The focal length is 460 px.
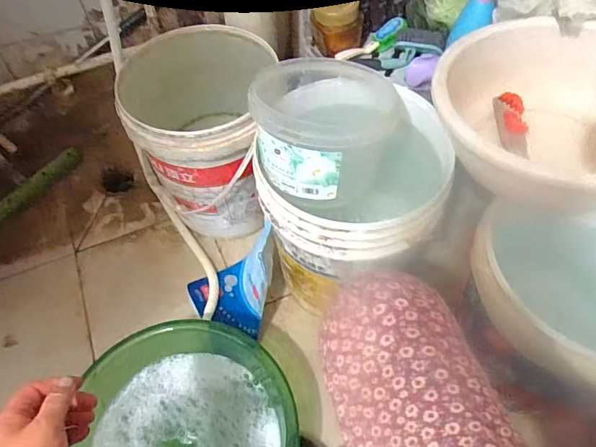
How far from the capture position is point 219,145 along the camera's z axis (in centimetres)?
75.6

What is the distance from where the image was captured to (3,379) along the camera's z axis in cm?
83.9

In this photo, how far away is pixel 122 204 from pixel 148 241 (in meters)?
0.14

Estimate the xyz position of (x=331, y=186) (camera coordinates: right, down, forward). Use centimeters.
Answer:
(4.7, -5.3, 64.6)

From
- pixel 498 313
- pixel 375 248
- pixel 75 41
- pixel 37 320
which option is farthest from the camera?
pixel 75 41

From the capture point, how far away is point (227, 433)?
2.486 ft

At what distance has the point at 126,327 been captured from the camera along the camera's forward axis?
923 mm

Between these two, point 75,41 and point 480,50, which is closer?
point 480,50

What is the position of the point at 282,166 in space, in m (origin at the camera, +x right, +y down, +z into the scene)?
(-0.021, -0.080, 0.641)

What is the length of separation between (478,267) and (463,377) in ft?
0.80

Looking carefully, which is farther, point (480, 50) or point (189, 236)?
point (189, 236)

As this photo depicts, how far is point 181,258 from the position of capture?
3.209 ft

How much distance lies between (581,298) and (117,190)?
3.251 ft

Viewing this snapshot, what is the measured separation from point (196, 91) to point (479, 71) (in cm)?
56.6

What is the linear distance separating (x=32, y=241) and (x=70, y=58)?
42.4 centimetres

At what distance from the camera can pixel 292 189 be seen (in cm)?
66.4

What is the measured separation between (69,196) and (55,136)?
14.7 centimetres

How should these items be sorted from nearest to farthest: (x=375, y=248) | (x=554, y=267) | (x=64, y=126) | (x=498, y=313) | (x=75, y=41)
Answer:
(x=498, y=313), (x=375, y=248), (x=554, y=267), (x=75, y=41), (x=64, y=126)

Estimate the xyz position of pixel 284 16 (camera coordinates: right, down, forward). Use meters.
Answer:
(-0.036, -0.542, 1.195)

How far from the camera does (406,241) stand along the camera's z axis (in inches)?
26.03

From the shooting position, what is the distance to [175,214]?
40.16 inches

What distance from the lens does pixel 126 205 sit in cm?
109.1

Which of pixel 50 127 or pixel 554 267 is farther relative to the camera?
pixel 50 127
